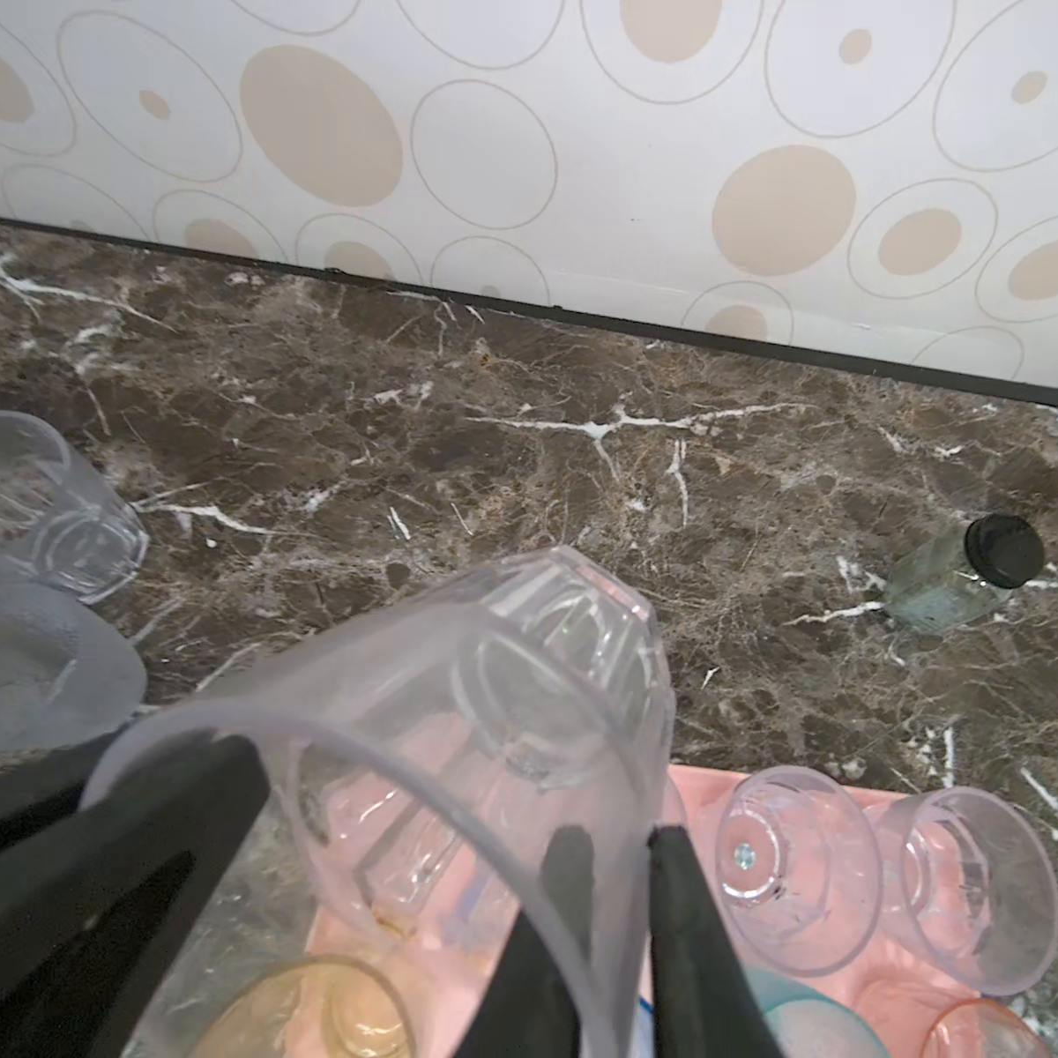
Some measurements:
If I push the black lid from its right side, will it move toward the centre or away from the centre of the photo?
1) away from the centre
2) toward the centre
Answer: 2
Which side of centre, right or left, is the only one the black lid is present in?
1) left
2) right
Answer: 2
